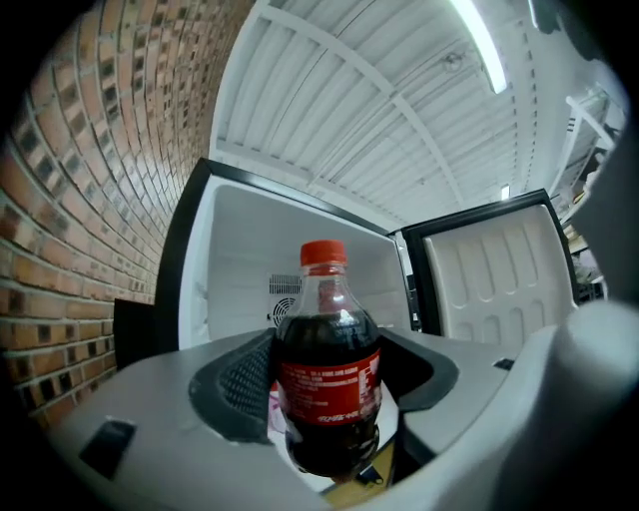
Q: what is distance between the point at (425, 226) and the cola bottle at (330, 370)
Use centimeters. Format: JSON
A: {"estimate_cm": 34.3}
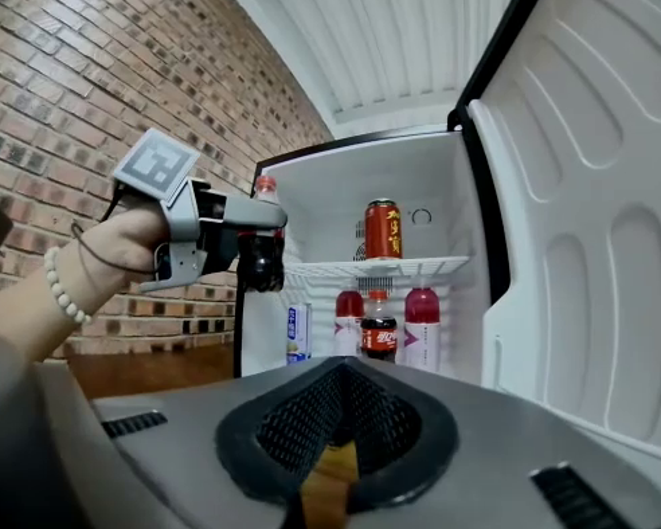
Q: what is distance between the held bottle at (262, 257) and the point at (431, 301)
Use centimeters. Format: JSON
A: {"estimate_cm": 28.2}
